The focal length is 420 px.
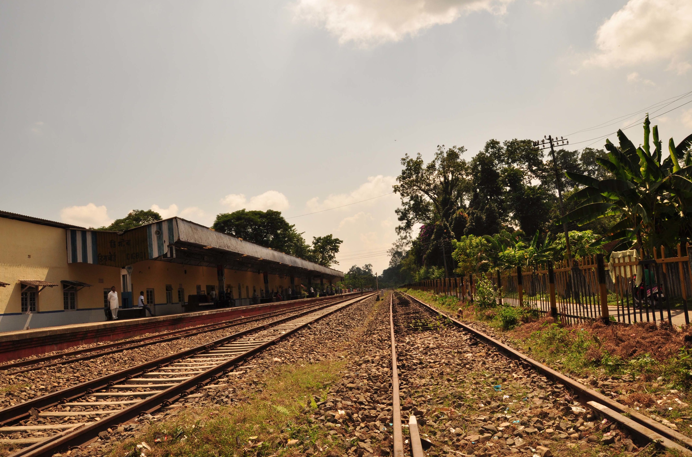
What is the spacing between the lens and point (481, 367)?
7.31 m

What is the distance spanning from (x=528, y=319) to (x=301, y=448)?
379 inches

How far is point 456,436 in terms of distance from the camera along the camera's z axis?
4348 millimetres

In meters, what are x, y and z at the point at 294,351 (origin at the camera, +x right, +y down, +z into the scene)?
(-1.24, 2.97, 10.24)

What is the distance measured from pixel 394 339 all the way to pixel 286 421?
575 centimetres

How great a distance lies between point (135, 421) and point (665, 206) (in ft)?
41.1

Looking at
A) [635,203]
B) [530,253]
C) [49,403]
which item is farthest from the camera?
[530,253]

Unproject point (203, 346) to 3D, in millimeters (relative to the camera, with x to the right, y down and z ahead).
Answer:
(-3526, 2925, 10516)

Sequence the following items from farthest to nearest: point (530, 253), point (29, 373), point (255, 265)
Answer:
point (255, 265)
point (530, 253)
point (29, 373)

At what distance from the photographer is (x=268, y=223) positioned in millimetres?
69812

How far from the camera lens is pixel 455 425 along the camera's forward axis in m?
4.61

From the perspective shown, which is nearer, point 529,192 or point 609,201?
point 609,201

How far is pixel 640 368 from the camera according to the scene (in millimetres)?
5742

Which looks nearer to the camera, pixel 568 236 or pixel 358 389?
pixel 358 389

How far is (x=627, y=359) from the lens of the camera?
245 inches

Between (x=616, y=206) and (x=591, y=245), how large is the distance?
1017 centimetres

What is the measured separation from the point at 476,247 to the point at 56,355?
2510 cm

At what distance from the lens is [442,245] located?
152 feet

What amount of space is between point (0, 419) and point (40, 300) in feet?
57.2

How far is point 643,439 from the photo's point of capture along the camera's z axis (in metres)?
3.64

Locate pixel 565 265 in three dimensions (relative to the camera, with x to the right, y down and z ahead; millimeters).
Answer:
(5780, 962, 11180)

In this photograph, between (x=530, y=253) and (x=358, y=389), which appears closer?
(x=358, y=389)

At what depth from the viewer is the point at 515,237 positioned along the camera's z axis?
110ft
